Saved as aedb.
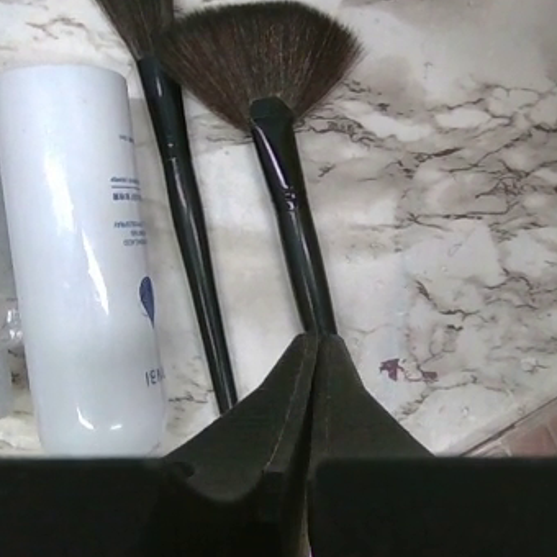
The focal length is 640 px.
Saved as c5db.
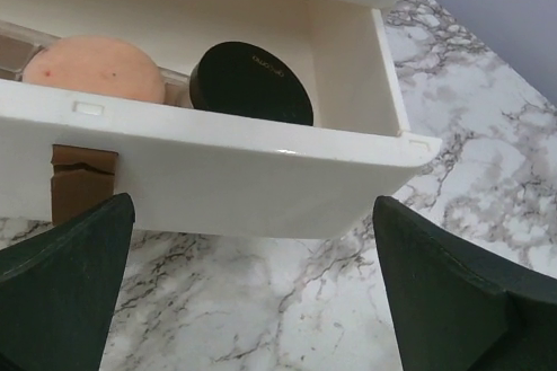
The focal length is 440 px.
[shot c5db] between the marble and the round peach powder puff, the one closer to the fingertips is the round peach powder puff.
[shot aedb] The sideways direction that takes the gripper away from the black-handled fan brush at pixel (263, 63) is right.
